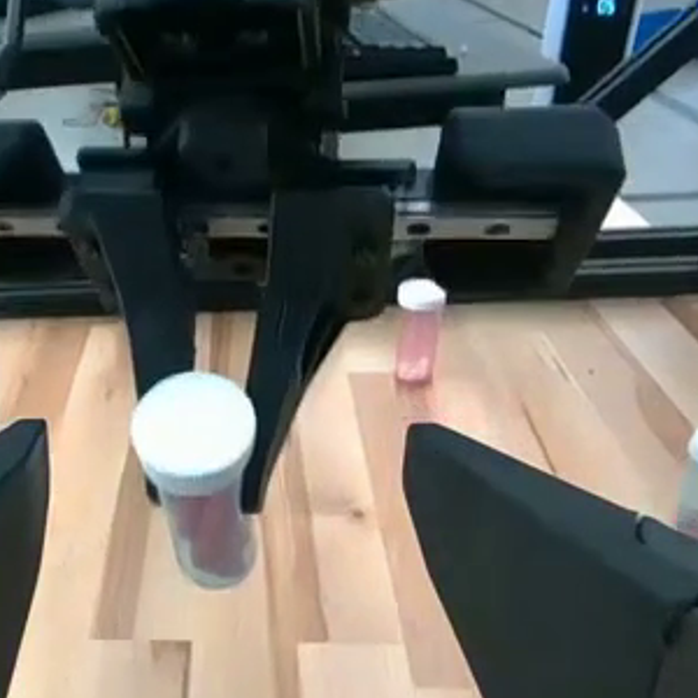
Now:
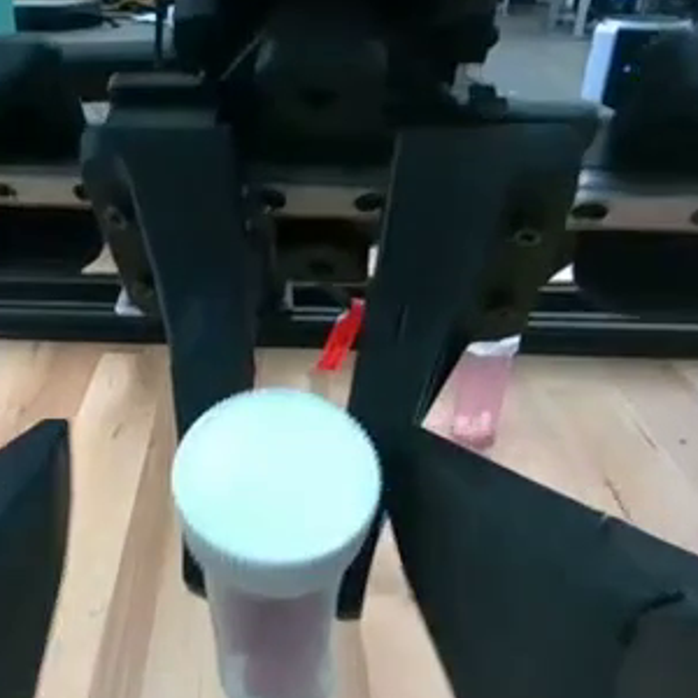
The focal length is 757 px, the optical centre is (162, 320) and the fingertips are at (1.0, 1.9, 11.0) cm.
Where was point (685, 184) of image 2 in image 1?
[480, 209]
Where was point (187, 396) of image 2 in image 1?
[143, 376]
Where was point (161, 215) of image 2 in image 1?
[118, 253]
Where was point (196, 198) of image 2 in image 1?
[142, 249]
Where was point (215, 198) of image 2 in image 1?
[156, 239]
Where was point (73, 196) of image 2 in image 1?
[55, 229]
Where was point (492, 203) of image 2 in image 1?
[339, 238]
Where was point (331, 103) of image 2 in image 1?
[232, 168]
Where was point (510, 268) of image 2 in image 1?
[363, 278]
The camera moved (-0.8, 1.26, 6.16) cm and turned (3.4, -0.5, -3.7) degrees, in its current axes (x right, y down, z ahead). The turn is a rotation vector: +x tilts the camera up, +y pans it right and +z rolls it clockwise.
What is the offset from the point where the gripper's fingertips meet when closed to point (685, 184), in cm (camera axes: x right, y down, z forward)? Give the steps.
Match in image 1: (480, 209)
Lens distortion: small
Without the rotation = (480, 209) rotated by (-3.4, 0.5, 3.7) degrees = (491, 275)
Shift in x = 491 - 685 = -194 px
Pixels from centre = 491 - 162 = 329 px
Depth = (focal length * move right - pixels from centre * move ahead) / shift = (757 * (-0.8) - 329 * 6.16) / (-194) = (-605.6 - 2026.64) / (-194) = -2632.24 / (-194) = 13.6 cm
Right of the camera = (x - centre x) * depth / focal length = (685 - 162) * 13.6 / 757 = 9.4 cm
Down from the camera = (y - centre y) * depth / focal length = (184 - 320) * 13.6 / 757 = -2.4 cm
Offset = (right, down, depth) - fingertips = (9.4, -2.4, 13.6) - (1.0, 1.9, 11.0) = (8.4, -4.3, 2.6) cm
Between the fingers? no
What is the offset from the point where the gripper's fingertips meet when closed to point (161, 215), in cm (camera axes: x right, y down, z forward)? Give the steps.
Match in image 1: (118, 253)
Lens distortion: small
Without the rotation = (118, 253) rotated by (-3.4, 0.5, 3.7) degrees = (128, 296)
Shift in y = 296 - 215 = 81 px
Pixels from centre = 296 - 320 = -24 px
Depth = (focal length * move down - pixels from centre * move ahead) / shift = (757 * 1.26 - (-24) * 6.16) / 81 = (953.82 - (-147.84)) / 81 = 1101.66 / 81 = 13.6 cm
Right of the camera = (x - centre x) * depth / focal length = (161 - 162) * 13.6 / 757 = 0.0 cm
Down from the camera = (y - centre y) * depth / focal length = (215 - 320) * 13.6 / 757 = -1.9 cm
Offset = (right, down, depth) - fingertips = (0.0, -1.9, 13.6) - (1.0, 1.9, 11.0) = (-1.0, -3.8, 2.6) cm
Between the fingers? no
